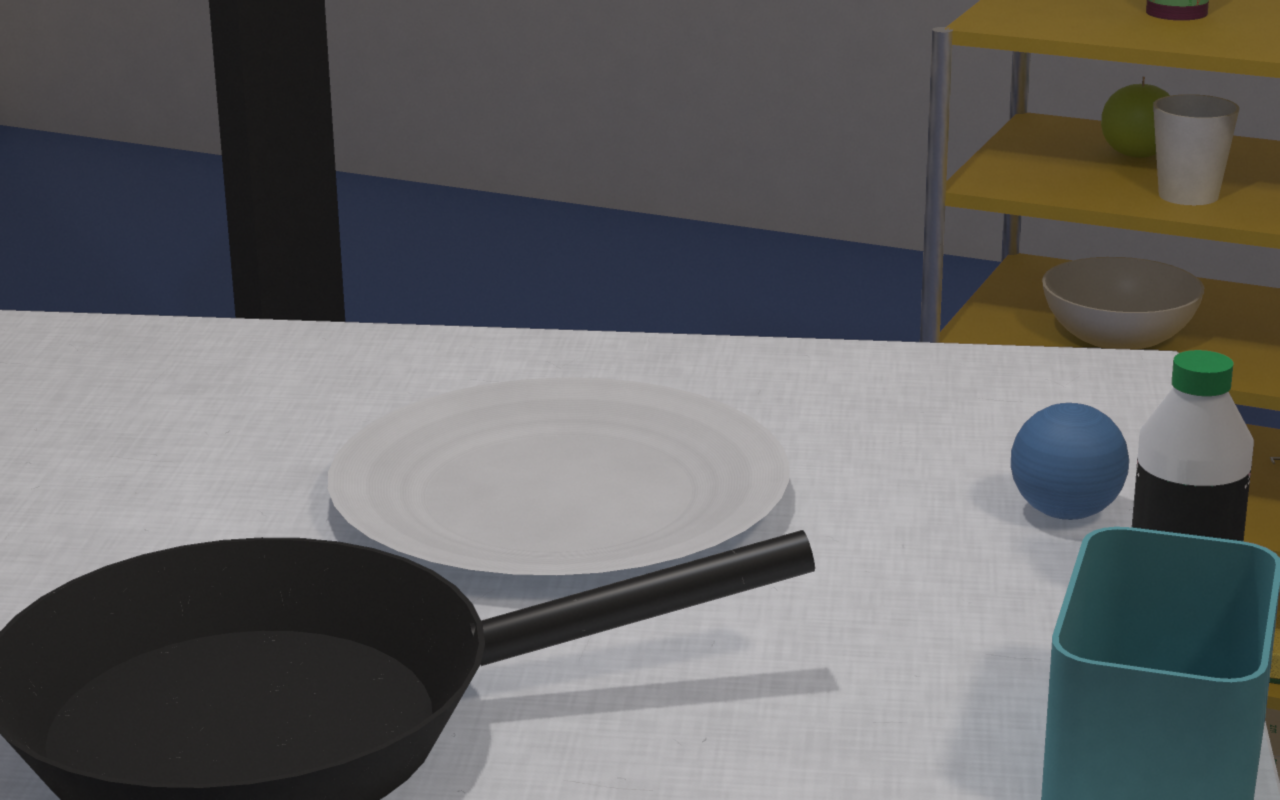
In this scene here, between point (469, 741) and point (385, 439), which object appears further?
point (385, 439)

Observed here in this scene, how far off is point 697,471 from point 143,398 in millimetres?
378

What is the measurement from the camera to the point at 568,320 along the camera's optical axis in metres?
4.082

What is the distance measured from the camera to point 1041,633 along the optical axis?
4.041 ft

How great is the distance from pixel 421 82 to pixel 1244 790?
3807 millimetres

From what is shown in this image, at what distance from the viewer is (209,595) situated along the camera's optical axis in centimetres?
123.3

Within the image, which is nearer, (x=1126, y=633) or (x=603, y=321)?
(x=1126, y=633)

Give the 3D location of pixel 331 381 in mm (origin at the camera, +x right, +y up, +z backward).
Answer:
(-202, 12, -1549)

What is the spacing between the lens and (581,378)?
150.0cm

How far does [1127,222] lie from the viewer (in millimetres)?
2411

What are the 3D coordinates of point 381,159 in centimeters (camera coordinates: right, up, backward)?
(-52.6, 48.9, -480.5)

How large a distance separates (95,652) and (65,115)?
4.089m

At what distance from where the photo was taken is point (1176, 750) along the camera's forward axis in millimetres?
1037

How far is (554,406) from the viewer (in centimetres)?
147.8

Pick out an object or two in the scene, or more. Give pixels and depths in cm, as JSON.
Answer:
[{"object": "bin", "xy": [1165, 628], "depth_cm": 116.6}]

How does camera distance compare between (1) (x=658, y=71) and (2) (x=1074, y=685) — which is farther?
(1) (x=658, y=71)

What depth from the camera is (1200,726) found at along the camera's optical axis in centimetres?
102.9

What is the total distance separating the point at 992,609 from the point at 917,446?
20.9cm
